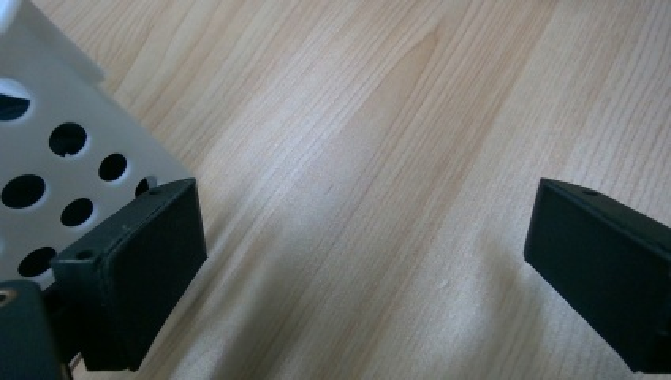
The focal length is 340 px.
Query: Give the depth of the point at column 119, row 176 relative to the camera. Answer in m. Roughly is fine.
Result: Approx. 0.10m.
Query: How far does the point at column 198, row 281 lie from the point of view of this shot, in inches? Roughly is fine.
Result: Approx. 5in.
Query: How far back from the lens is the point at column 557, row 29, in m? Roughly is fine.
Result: Approx. 0.14m.
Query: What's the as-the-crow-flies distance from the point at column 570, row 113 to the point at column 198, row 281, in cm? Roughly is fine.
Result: Approx. 15cm.
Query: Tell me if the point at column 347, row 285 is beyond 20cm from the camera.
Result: No.
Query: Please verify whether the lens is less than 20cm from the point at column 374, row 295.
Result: Yes.
